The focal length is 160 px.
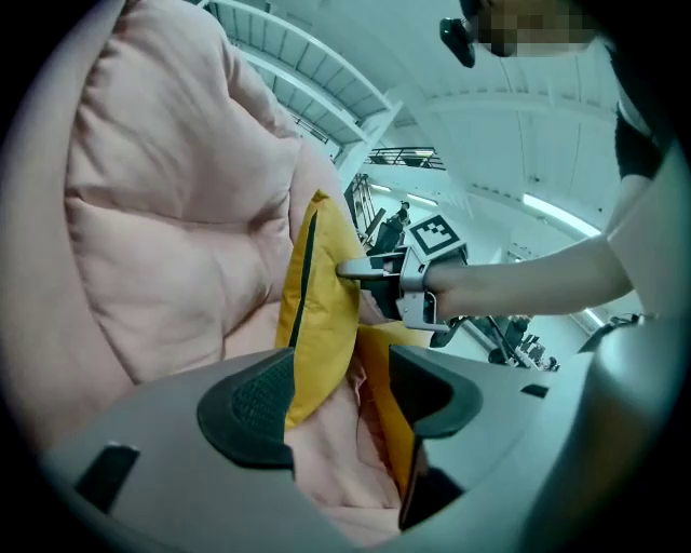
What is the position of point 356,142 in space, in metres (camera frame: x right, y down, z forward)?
(0.138, -1.244, 1.312)

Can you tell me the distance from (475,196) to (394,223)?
6.575 ft

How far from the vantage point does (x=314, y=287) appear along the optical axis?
0.677ft

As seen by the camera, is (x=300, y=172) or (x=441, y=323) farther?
(x=300, y=172)

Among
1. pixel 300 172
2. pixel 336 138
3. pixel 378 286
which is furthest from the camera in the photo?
pixel 336 138

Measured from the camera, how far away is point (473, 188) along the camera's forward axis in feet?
8.485

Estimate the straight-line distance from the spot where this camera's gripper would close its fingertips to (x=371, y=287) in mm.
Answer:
160

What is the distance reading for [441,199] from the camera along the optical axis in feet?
13.520

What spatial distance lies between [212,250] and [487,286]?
315mm

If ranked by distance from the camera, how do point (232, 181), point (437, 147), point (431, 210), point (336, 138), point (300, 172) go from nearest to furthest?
point (232, 181) < point (300, 172) < point (336, 138) < point (437, 147) < point (431, 210)

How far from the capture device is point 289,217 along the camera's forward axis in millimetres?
349

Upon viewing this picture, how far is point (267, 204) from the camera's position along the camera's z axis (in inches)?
9.52

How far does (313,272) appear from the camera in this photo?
20.6cm

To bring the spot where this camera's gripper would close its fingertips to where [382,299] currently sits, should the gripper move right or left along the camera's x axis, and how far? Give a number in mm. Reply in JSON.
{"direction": "right", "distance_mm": 58}

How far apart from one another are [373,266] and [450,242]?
0.353 feet

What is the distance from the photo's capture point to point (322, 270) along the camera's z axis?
0.718 ft

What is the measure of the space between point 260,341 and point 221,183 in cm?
21.7

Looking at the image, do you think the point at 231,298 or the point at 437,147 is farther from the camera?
the point at 437,147

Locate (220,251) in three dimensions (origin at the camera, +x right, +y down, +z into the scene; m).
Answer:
(-0.143, -0.024, 0.165)

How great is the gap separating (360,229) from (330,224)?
4.977 metres

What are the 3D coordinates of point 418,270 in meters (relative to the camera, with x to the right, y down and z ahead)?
(0.093, -0.001, 0.189)

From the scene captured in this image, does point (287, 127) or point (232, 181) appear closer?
point (232, 181)

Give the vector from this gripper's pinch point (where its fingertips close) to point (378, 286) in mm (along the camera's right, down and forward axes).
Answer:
(49, -29, 144)

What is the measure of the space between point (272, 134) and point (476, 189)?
3.959 metres

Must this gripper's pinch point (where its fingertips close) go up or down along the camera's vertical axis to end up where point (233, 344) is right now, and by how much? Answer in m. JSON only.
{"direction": "down", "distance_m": 0.042}

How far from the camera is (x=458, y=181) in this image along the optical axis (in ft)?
8.488

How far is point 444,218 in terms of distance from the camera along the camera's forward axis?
196 mm
